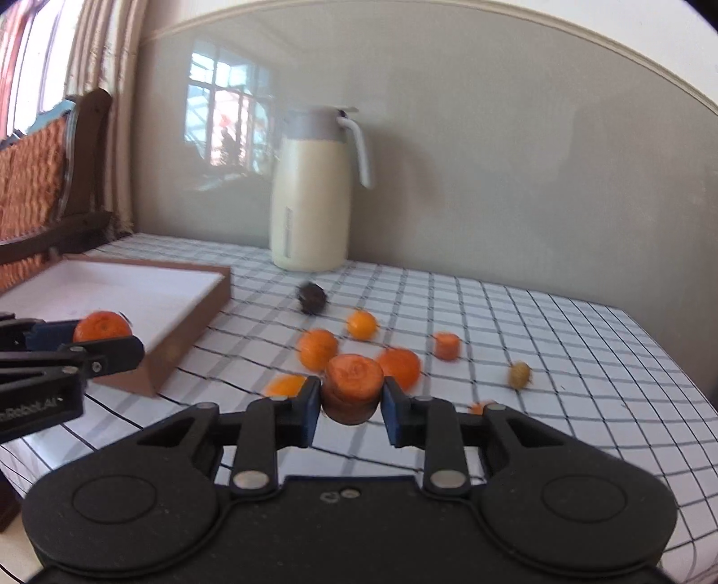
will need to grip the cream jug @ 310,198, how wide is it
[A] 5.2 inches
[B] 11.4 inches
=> A
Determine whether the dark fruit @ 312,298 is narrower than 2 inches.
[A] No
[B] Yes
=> B
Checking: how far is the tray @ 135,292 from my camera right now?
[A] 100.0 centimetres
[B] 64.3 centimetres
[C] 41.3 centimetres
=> C
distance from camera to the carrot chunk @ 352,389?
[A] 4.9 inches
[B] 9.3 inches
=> A
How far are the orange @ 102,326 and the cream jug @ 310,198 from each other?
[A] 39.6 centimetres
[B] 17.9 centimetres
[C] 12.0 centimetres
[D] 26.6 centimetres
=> A
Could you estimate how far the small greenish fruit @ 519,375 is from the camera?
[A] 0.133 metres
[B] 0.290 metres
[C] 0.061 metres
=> B
